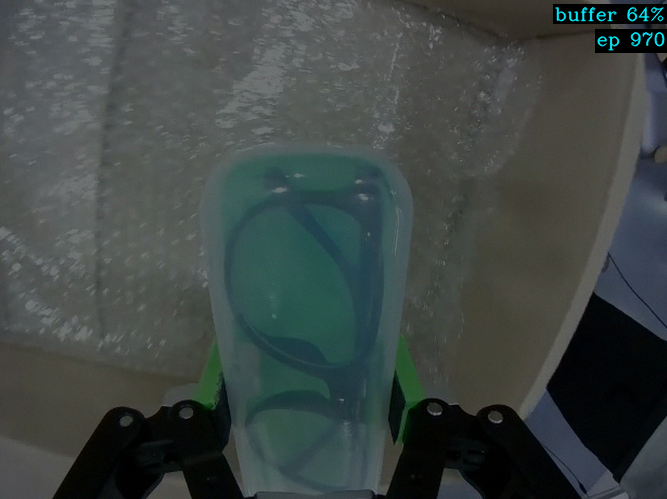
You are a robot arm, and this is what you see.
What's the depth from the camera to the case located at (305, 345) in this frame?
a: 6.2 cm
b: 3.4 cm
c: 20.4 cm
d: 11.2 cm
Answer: d
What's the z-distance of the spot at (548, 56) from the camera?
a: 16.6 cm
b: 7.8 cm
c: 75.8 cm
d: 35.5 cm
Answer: a
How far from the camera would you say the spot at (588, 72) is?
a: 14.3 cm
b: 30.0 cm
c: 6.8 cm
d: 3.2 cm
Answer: a
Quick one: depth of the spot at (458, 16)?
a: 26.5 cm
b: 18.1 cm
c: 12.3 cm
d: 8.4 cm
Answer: b
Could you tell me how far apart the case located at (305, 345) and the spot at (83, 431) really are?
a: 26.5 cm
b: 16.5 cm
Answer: b
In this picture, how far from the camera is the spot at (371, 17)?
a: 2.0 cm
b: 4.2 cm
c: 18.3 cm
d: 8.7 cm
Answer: c
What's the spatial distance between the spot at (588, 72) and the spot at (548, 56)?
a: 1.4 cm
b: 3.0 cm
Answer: b
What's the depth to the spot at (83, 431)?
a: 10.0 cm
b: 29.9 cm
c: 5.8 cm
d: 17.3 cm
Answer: d
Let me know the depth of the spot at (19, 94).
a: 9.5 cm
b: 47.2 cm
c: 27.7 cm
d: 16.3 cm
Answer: d
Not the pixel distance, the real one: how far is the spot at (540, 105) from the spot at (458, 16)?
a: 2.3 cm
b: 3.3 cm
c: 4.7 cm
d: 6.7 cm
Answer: d
